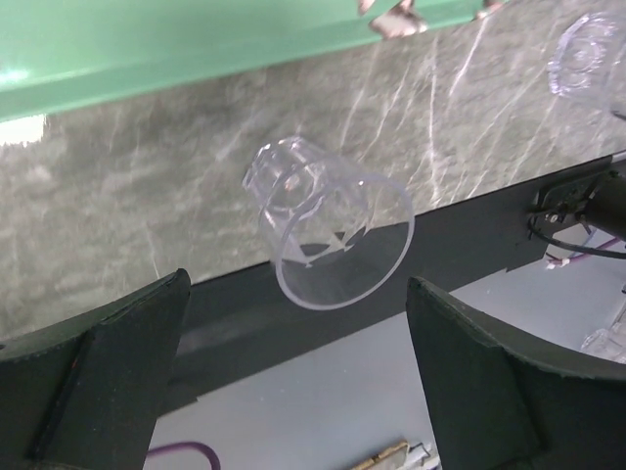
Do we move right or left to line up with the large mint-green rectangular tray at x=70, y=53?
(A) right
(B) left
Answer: (B)
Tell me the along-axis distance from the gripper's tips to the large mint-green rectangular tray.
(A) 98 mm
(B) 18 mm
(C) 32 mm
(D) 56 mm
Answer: (A)
